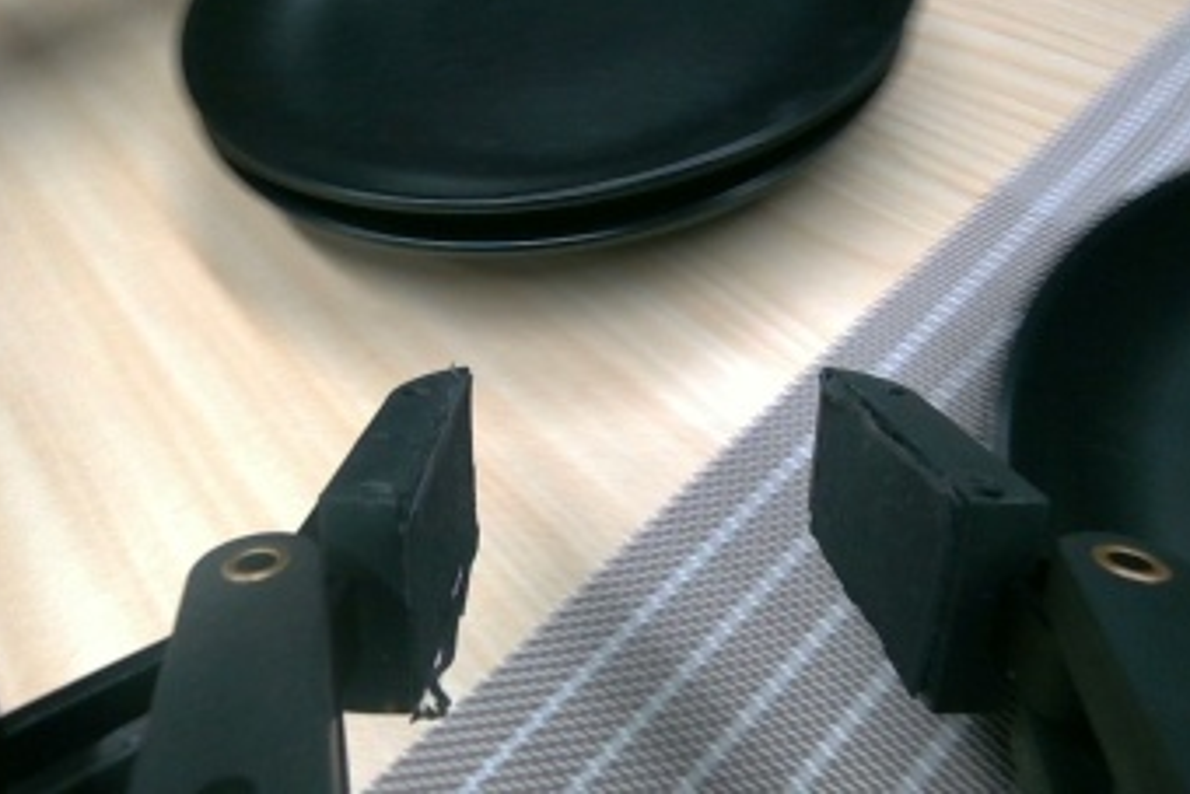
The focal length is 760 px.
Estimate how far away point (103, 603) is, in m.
0.16
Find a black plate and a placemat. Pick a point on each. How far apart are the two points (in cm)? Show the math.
Black plate: pixel (414, 82), depth ≈ 22.7 cm
Placemat: pixel (701, 680), depth ≈ 13.8 cm
Gap in the image plane ≈ 16.0 cm
Depth gap = 22.7 - 13.8 = 8.9 cm
Distance = √(gap in the image plane² + depth gap²) = √(16.0² + 8.9²) = 18.3 cm
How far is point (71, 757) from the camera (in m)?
0.06
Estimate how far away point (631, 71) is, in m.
0.22
